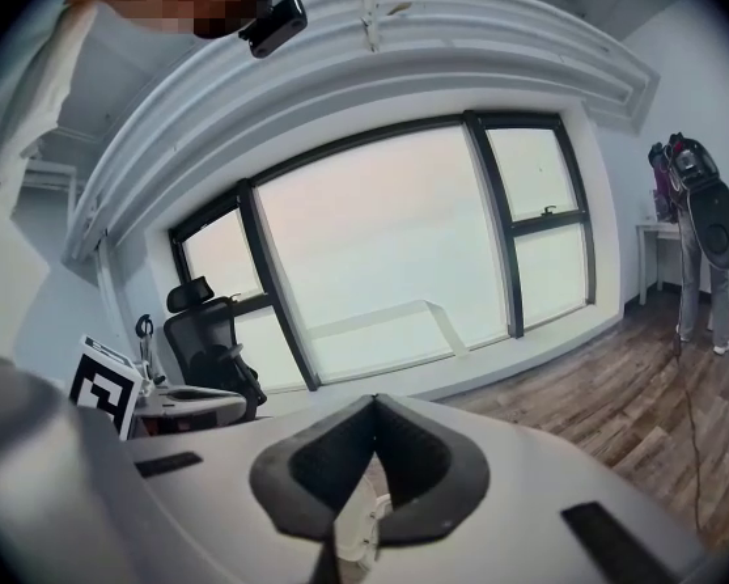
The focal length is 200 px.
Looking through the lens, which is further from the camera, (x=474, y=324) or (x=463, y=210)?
(x=474, y=324)

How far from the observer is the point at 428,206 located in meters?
1.243

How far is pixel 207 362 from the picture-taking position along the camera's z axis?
1032mm

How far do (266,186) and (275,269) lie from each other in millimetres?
634

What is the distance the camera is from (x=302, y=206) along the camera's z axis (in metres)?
1.323

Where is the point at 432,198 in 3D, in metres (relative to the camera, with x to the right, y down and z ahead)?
(0.458, -0.642, 1.231)

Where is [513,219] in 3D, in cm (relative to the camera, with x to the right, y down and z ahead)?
(106.4, -53.2, 116.0)

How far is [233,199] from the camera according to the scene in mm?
1287

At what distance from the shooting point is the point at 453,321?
1371 millimetres

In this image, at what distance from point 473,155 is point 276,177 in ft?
4.663

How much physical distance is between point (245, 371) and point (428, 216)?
1.451 meters

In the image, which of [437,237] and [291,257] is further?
[291,257]

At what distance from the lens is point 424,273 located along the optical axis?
4.363 feet

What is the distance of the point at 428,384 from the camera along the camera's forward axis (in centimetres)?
116.5

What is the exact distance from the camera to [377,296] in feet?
4.564

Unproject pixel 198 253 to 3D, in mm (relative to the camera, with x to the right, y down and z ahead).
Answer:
(-1467, -346, 1449)

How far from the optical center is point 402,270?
1.342 meters

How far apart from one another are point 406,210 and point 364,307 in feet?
2.415

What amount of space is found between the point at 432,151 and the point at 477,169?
1.110 ft

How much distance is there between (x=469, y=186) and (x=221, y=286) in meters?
2.076
